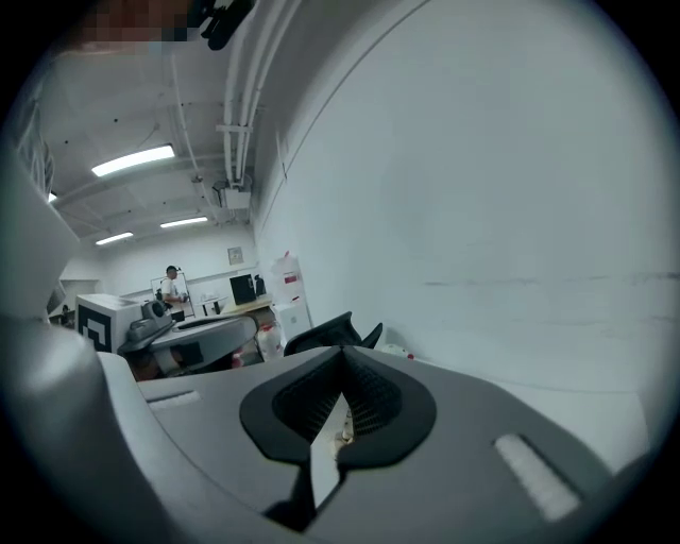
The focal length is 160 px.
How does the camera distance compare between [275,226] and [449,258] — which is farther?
[275,226]

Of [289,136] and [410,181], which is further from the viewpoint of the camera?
[289,136]

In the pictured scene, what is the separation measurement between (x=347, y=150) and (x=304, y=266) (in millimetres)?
1022

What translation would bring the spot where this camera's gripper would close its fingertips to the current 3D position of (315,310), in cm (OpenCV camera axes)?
(-23.8, 33.8, 133.6)

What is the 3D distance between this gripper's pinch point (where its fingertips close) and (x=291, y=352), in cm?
47.4

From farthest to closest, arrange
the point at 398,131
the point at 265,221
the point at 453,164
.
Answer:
the point at 265,221, the point at 398,131, the point at 453,164

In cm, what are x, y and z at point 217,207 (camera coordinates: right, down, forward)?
(-382.6, -186.8, 406.4)

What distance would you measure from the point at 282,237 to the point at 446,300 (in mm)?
1899

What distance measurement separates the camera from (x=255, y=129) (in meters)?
1.932

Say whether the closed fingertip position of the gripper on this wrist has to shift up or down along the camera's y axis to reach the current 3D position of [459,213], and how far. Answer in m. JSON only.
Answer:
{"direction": "up", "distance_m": 0.206}

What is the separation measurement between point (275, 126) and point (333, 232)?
1717 millimetres

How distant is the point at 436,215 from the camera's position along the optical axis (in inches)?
17.08

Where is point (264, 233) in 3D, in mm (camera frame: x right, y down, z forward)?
(-1629, -738, 3153)

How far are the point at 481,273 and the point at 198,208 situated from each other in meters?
6.130

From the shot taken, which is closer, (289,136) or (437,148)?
(437,148)

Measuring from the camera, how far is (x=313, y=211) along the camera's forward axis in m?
1.080

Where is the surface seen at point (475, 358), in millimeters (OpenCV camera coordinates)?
(418, 282, 377)

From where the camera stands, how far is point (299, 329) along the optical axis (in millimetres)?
1582

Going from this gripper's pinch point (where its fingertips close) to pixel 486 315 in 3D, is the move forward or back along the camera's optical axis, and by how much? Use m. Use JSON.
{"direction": "forward", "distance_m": 0.245}

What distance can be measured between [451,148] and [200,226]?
7.796m

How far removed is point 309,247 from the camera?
1.261 meters

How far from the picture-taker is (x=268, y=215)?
2443mm

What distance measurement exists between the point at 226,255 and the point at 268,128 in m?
5.631

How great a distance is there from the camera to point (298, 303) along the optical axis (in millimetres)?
1571

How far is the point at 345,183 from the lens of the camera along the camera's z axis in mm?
745

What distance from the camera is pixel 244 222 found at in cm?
595.7

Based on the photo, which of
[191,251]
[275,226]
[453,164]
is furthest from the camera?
[191,251]
